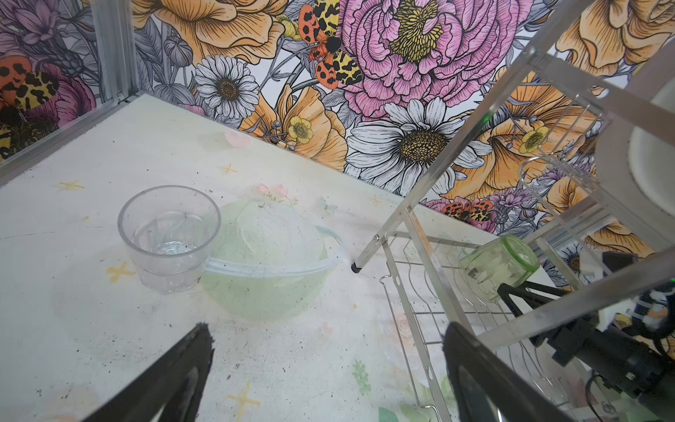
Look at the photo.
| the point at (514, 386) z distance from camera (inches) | 2.5 |
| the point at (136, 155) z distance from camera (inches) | 14.4 |
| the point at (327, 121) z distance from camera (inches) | 21.0 |
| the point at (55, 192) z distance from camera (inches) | 11.2 |
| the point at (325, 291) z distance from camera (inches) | 13.8 |
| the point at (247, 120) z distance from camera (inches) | 21.2 |
